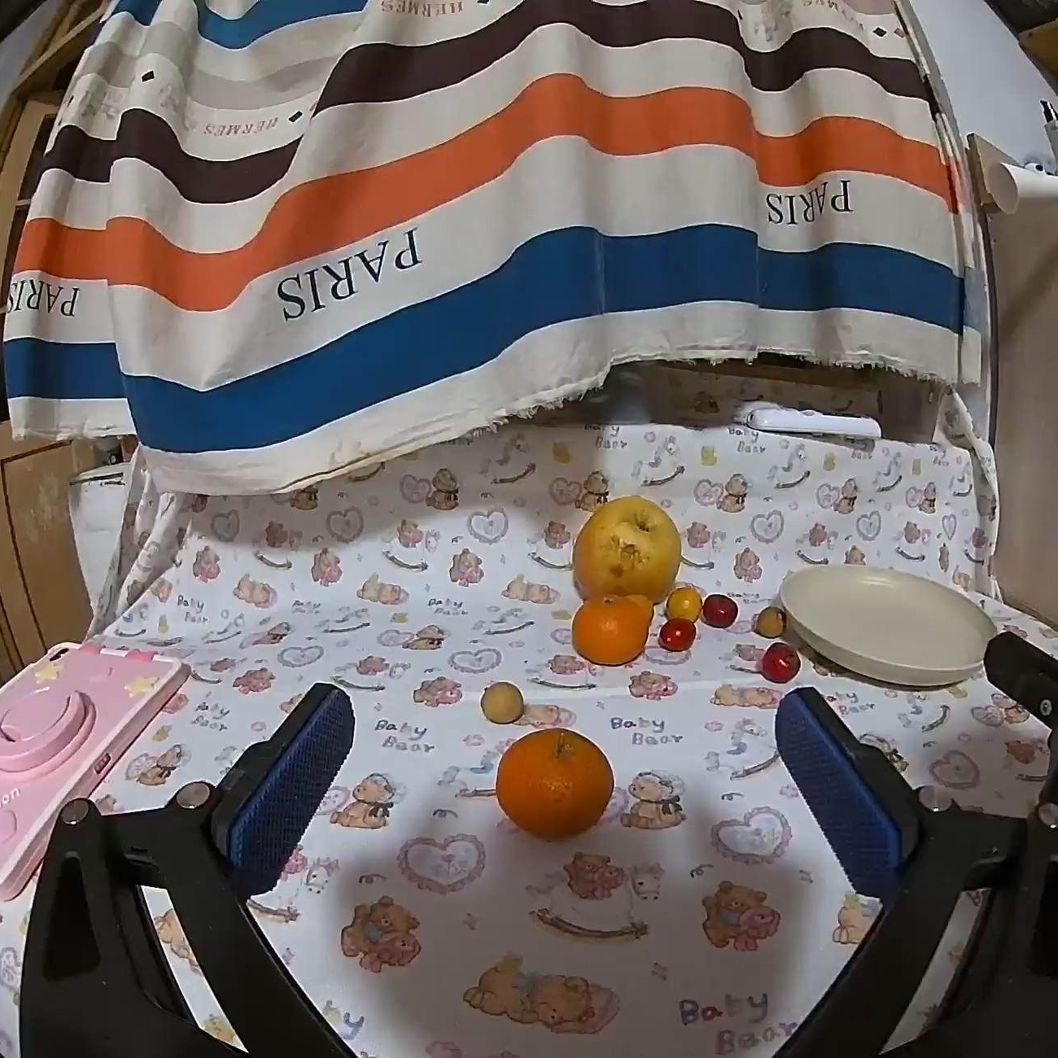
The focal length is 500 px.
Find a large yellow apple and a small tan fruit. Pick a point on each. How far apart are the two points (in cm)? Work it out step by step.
Large yellow apple: pixel (629, 545), depth ≈ 37.3 cm
Small tan fruit: pixel (503, 699), depth ≈ 26.1 cm
Offset across the image ≈ 11.7 cm
Depth offset = 37.3 - 26.1 = 11.2 cm
Distance = √(offset across the image² + depth offset²) = √(11.7² + 11.2²) = 16.2 cm
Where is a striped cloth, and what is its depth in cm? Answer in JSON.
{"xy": [317, 237], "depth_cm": 30.7}
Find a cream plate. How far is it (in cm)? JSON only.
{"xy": [891, 626], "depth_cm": 34.4}
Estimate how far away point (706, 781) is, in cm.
21.7
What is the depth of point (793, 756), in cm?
9.4
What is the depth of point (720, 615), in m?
0.368
